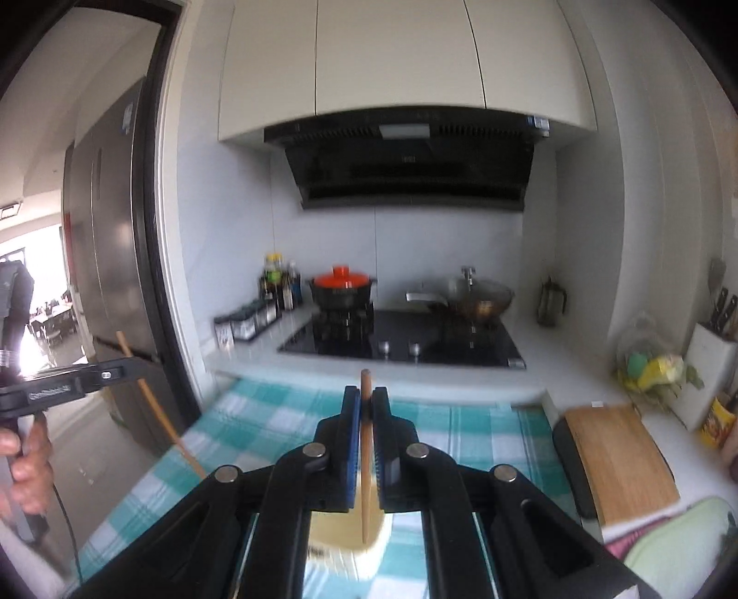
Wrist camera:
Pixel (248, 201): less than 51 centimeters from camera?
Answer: No
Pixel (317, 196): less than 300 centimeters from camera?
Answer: Yes
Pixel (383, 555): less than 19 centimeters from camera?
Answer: No
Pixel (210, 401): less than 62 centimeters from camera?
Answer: No
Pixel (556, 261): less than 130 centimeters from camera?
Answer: Yes
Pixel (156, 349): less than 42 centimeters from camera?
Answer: No
